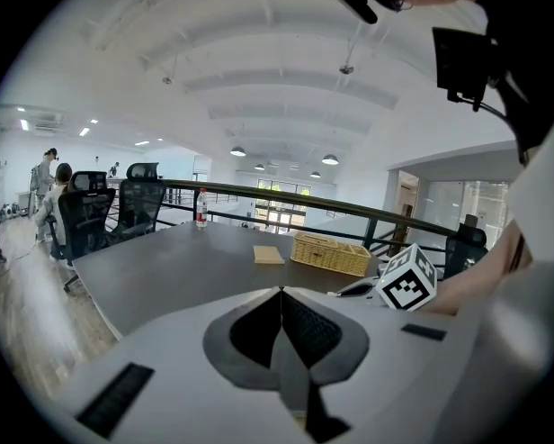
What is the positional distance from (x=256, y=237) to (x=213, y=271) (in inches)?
15.01

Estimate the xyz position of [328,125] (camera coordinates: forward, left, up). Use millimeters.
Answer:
(3738, -1697, 3175)

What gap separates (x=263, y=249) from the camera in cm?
60.7

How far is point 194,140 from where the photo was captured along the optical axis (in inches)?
151.89

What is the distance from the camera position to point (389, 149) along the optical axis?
253.8 centimetres

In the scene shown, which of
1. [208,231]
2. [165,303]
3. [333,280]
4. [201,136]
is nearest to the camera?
[165,303]

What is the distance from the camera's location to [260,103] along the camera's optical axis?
3.296 metres

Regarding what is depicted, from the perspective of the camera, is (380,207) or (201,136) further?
(201,136)

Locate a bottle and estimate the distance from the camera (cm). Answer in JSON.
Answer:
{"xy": [201, 208], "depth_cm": 73.1}

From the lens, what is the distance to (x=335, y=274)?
18.44 inches

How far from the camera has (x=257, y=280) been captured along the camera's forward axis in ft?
1.265

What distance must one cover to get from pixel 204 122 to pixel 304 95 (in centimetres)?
350.9

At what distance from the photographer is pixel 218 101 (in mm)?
3230

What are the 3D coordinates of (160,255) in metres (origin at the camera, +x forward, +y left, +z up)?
(0.398, 0.420, -0.122)

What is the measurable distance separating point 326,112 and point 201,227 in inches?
176.44

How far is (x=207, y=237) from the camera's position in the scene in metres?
0.636

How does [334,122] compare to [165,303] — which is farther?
[334,122]

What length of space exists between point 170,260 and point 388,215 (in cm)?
132.3
